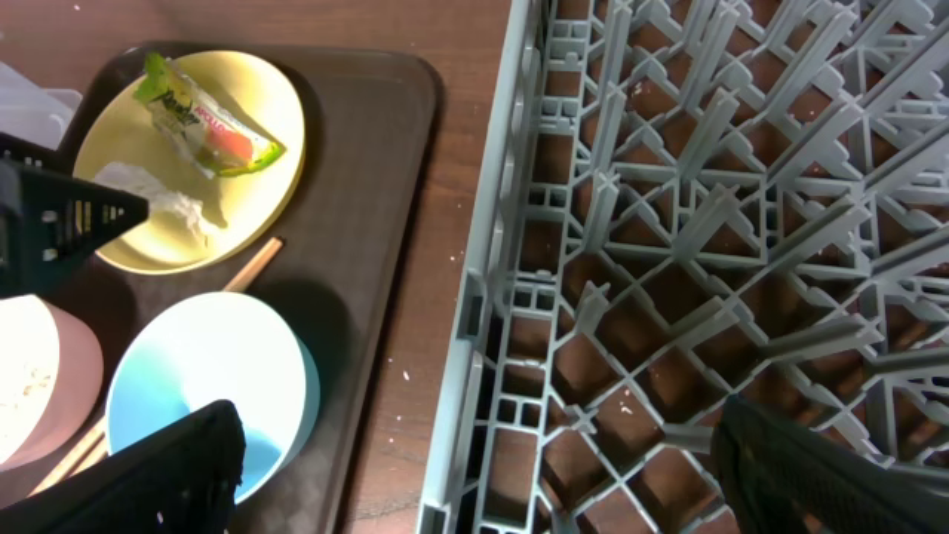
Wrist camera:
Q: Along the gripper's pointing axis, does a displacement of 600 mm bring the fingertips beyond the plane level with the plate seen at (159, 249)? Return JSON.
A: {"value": true}
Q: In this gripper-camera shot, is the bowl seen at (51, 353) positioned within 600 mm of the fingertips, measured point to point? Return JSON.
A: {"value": true}
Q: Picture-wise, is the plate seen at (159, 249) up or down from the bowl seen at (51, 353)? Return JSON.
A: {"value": "up"}
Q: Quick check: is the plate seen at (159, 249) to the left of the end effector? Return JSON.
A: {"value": true}
